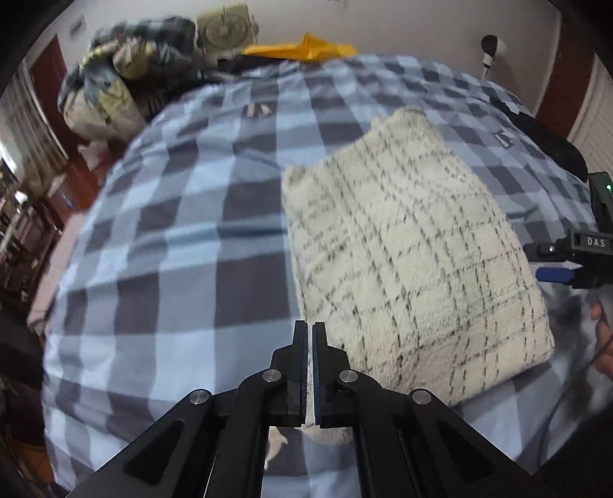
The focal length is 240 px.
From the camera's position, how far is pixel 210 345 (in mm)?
209

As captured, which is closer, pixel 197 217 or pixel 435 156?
pixel 435 156

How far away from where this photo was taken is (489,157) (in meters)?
0.34

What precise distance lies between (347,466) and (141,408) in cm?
21.7

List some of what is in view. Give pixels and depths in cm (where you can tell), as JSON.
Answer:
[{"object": "yellow cloth", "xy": [302, 47]}, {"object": "blue-and-grey checked bedspread", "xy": [183, 237], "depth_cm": 27.3}, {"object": "dark bag", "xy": [551, 141]}, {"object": "fan", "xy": [227, 30]}]

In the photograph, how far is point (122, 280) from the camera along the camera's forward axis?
24.6 centimetres

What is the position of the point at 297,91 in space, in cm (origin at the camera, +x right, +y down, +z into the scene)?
(-3.4, -44.6, 48.7)

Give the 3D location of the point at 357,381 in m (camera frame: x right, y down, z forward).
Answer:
(0.016, 0.041, 0.075)

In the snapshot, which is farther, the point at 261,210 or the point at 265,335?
the point at 261,210

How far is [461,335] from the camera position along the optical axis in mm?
139

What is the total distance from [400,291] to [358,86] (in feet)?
1.97

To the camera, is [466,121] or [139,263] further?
[466,121]

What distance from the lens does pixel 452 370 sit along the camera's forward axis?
0.14m

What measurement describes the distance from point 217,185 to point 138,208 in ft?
0.50

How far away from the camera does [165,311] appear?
22.7 centimetres

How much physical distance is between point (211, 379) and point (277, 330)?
0.08 meters

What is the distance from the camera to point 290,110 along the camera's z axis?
43.5cm

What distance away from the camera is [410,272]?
0.541ft
